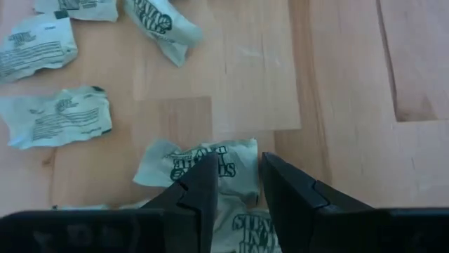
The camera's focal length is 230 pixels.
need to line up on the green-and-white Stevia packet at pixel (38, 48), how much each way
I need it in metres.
Left 0.112m, up 0.052m.
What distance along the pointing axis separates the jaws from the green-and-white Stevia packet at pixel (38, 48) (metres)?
Approximately 0.035m.
